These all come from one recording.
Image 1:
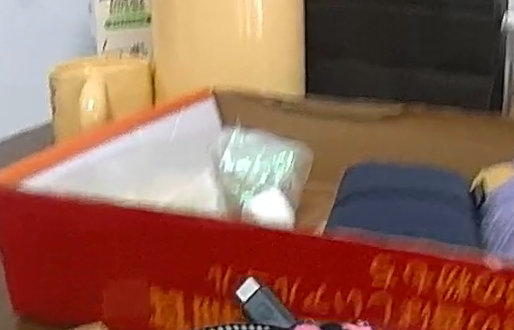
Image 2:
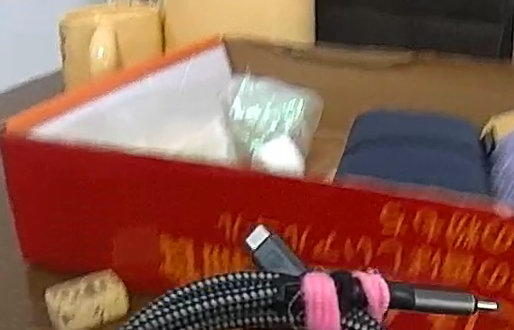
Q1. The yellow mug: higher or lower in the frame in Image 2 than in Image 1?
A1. Higher.

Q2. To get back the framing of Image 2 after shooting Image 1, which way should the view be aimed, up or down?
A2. Down.

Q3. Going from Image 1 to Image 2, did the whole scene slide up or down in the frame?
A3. Up.

